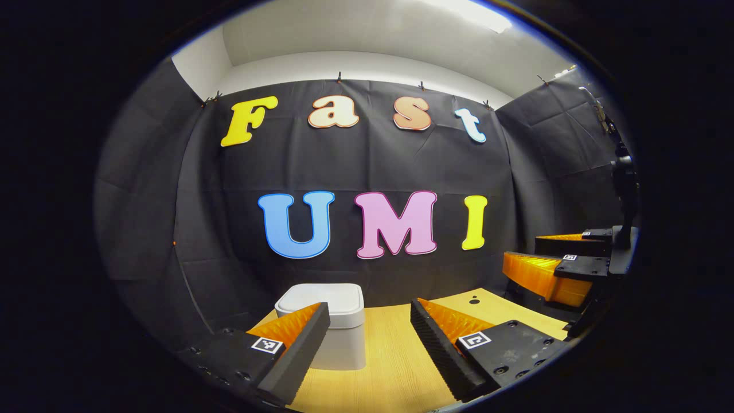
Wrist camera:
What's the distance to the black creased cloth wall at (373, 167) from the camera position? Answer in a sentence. The range from the camera to the black creased cloth wall at (373, 167) is 76.2 cm.
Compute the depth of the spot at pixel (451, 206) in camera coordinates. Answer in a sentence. The camera sees the spot at pixel (451, 206) at a depth of 78.0 cm.
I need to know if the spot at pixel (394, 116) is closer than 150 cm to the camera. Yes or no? yes
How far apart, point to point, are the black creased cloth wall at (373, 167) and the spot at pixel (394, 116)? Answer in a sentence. The Euclidean distance from the black creased cloth wall at (373, 167) to the spot at pixel (394, 116) measures 33.4 cm.
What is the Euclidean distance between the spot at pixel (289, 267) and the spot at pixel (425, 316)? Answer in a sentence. A string stretched from the spot at pixel (289, 267) to the spot at pixel (425, 316) would measure 75.7 cm.
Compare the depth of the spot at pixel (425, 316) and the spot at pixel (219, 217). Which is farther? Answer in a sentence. As for the spot at pixel (425, 316) and the spot at pixel (219, 217), the farther away is the spot at pixel (219, 217).
